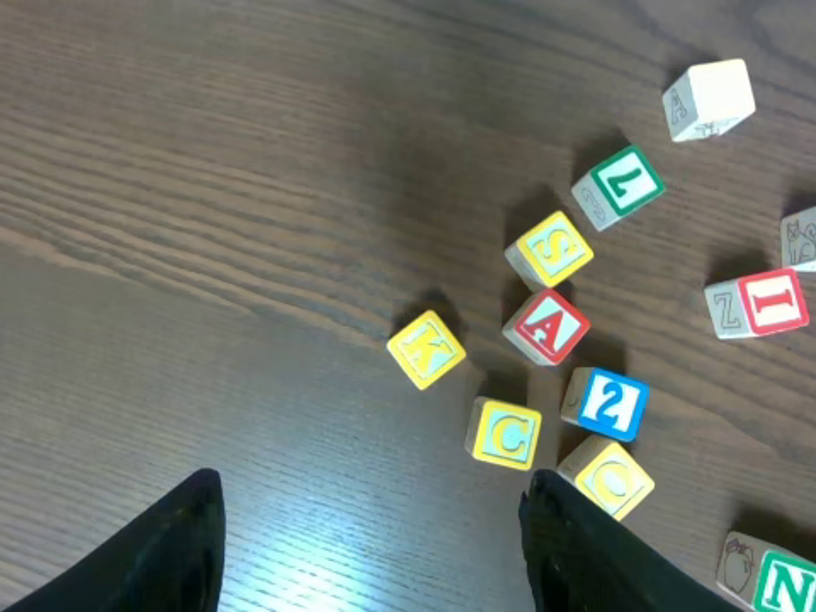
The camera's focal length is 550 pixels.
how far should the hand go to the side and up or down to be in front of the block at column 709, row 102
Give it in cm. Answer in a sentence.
Shift 18.0 centimetres to the right and 4.2 centimetres up.
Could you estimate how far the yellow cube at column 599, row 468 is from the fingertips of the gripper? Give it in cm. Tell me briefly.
Roughly 21.5 centimetres.
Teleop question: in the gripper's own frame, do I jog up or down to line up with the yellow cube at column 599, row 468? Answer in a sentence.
In the gripper frame, pointing straight at the yellow cube at column 599, row 468 requires the gripper to move down.
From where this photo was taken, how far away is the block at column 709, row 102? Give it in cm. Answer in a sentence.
Its depth is about 28.7 centimetres.
